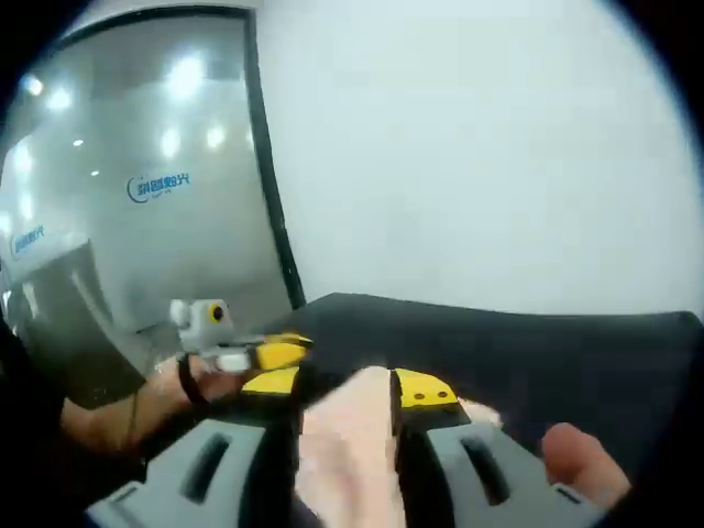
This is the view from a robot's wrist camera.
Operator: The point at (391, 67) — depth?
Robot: about 0.40m
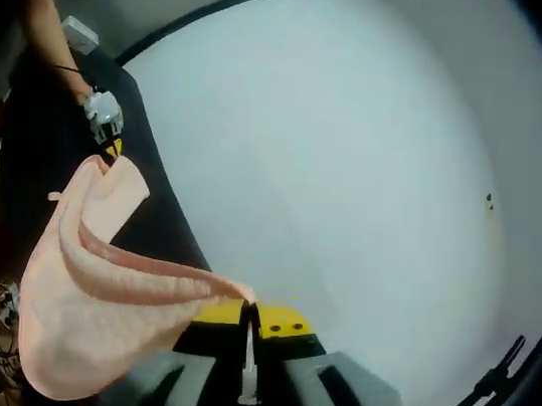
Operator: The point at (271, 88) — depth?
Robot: about 0.80m
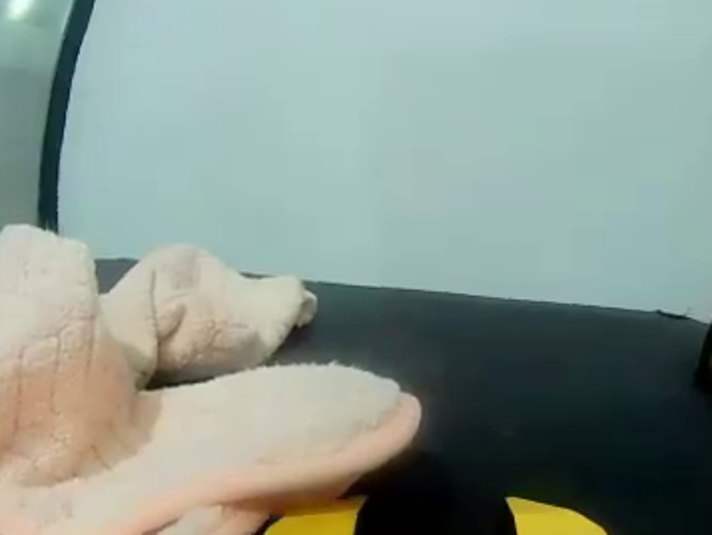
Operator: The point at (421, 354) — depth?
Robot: about 0.30m
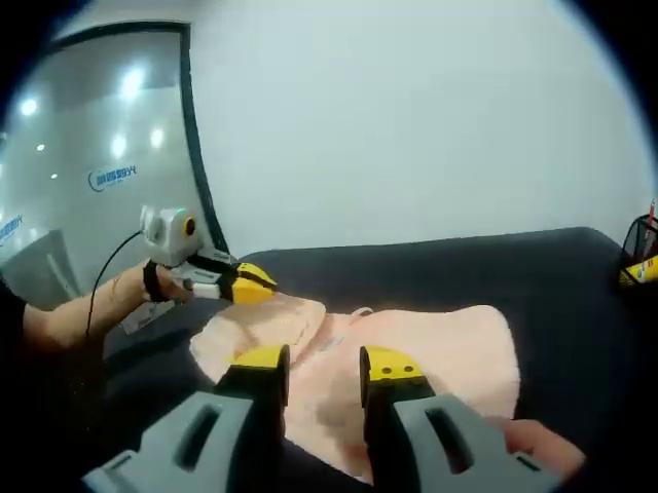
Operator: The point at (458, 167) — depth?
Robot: about 0.40m
